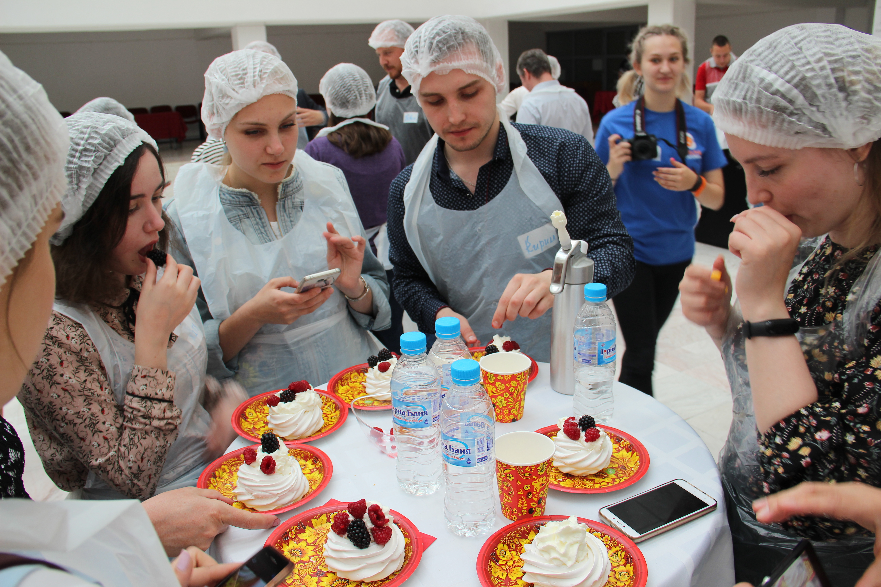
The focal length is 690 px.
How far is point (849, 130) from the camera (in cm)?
75.9
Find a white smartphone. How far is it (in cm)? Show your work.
Pixel: (658, 509)
Edges: (604, 521), (711, 497)
Size in the image = √((711 - 604)² + (521 - 497)²) = 110 px
Real size ≈ 12.6 cm
Depth = focal length · real size / size in the image = 690 · 12.6 / 110 = 79.0 cm
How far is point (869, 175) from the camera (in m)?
0.793
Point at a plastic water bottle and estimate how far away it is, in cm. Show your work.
Pixel: (469, 452)
Edges: (465, 359), (470, 535)
Size in the image = √((470 - 465)² + (535 - 359)²) = 176 px
Real size ≈ 20.4 cm
Depth = focal length · real size / size in the image = 690 · 20.4 / 176 = 80.0 cm
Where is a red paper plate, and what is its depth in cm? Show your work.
Pixel: (234, 459)
Edges: (199, 479), (331, 470)
Size in the image = √((331 - 199)² + (479 - 470)²) = 132 px
Real size ≈ 17.7 cm
Depth = focal length · real size / size in the image = 690 · 17.7 / 132 = 92.5 cm
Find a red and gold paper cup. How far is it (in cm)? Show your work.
Pixel: (523, 473)
Edges: (521, 519), (525, 431)
Size in the image = √((525 - 521)² + (519 - 431)²) = 88 px
Real size ≈ 10.0 cm
Depth = focal length · real size / size in the image = 690 · 10.0 / 88 = 78.4 cm
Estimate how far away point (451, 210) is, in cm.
134.4
